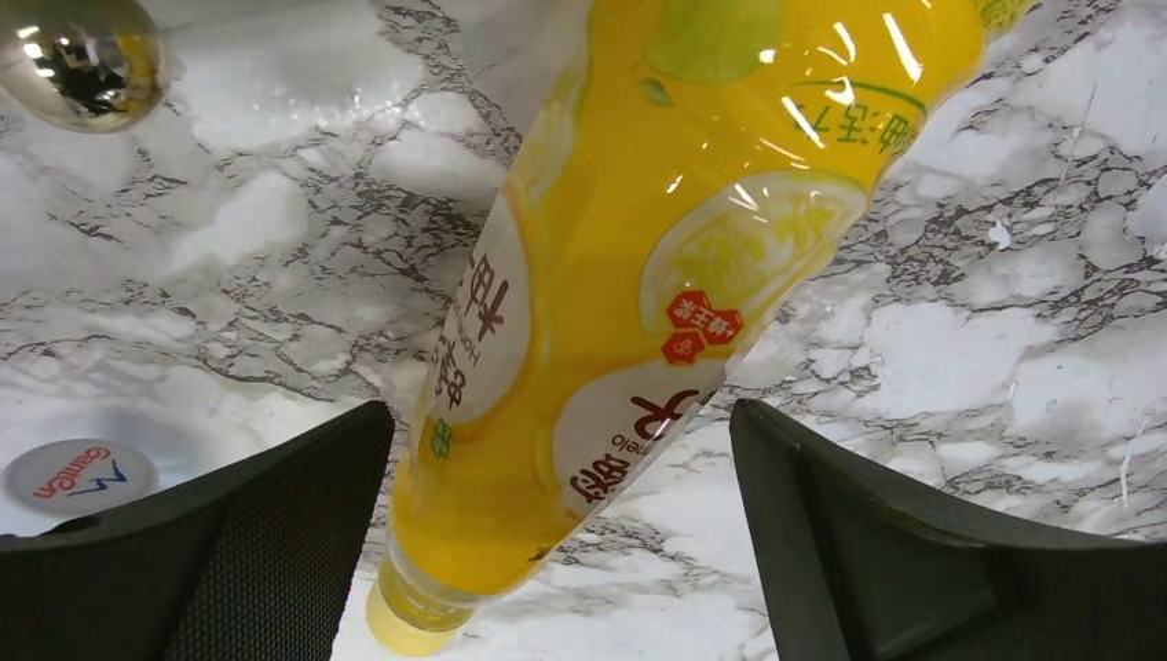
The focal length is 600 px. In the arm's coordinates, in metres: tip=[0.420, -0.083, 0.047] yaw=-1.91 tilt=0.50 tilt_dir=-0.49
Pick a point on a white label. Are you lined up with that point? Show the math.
White label: pixel (629, 412)
Where the gripper would land: (559, 412)
Error right in the picture ~ 0.011 m
Error up in the picture ~ 0.019 m
Picture right, in the arm's axes = (cos(yaw), sin(yaw)) = (cos(-1.91), sin(-1.91)) = (-0.333, -0.943)
Picture up, in the arm's axes = (-sin(yaw), cos(yaw)) = (0.943, -0.333)
Move = error right * picture right + error up * picture up = 0.011 * (-0.333, -0.943) + 0.019 * (0.943, -0.333) = (0.014, -0.017) m
Target = tip + move = (0.420, -0.083) + (0.014, -0.017) = (0.434, -0.100) m
Distance to move = sqrt(0.014**2 + (-0.017)**2) = 0.022 m
Lined up (within 0.02 m)? 0.022 >= 0.02, so no
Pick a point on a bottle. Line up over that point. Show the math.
Bottle: pixel (735, 110)
Where the gripper would land: (559, 412)
Error right in the picture ~ 0.026 m
Error up in the picture ~ 0.071 m
Picture right, in the arm's axes = (cos(yaw), sin(yaw)) = (cos(-1.91), sin(-1.91)) = (-0.333, -0.943)
Picture up, in the arm's axes = (-sin(yaw), cos(yaw)) = (0.943, -0.333)
Move = error right * picture right + error up * picture up = 0.026 * (-0.333, -0.943) + 0.071 * (0.943, -0.333) = (0.058, -0.048) m
Target = tip + move = (0.420, -0.083) + (0.058, -0.048) = (0.478, -0.131) m
Distance to move = sqrt(0.058**2 + (-0.048)**2) = 0.075 m
Lined up before moving (within 0.02 m)? 0.075 >= 0.02, so no
